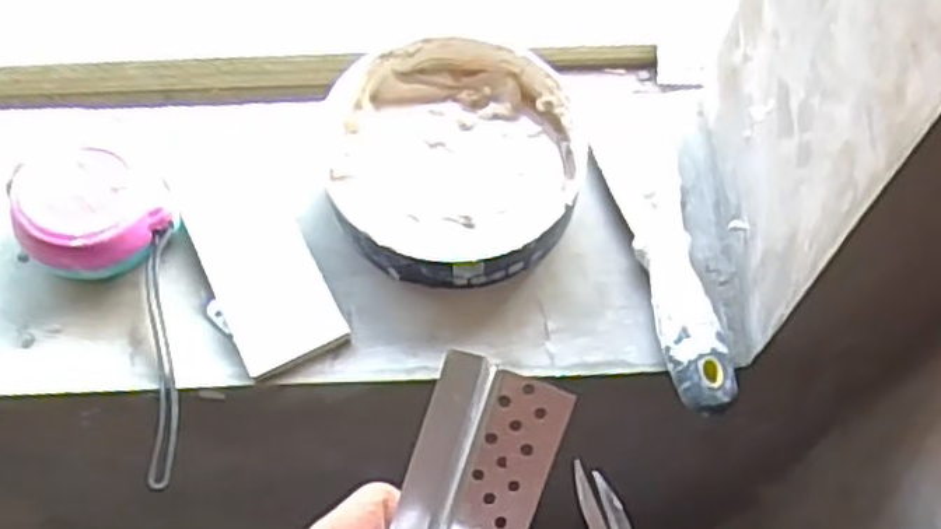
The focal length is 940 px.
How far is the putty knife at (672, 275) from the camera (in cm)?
52.1
